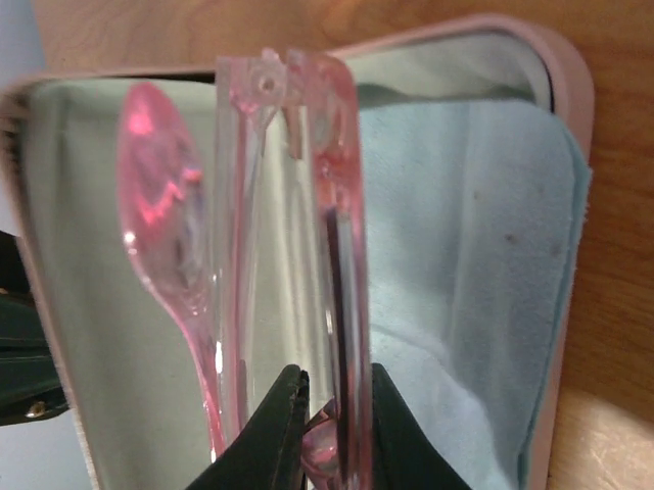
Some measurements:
[INFO] the point at <223, 109> camera range: 107 mm
[INFO] lens-to-point at <577, 162> distance: 67 mm
[INFO] the point at <224, 25> vs the point at <276, 36> depth delta: 22 mm
[INFO] sensor-to-point at <91, 284> distance: 107 mm
[INFO] depth at the point at <367, 47>: 96 mm
